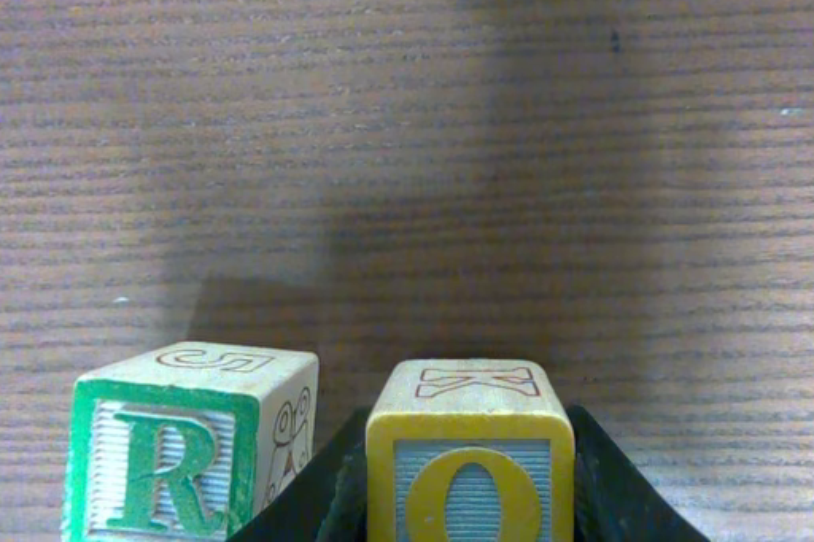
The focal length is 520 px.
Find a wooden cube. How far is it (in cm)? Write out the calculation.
Location: (468, 441)
Opposite edges: (366, 450), (573, 450)
Size in the image = 573 − 366 = 207 px
True size ≈ 3.0 cm
Depth = focal length × true size ÷ size in the image = 520 × 3.0 ÷ 207 = 7.5 cm
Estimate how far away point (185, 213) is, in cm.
10.9
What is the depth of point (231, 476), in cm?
7.9
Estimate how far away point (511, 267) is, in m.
0.107
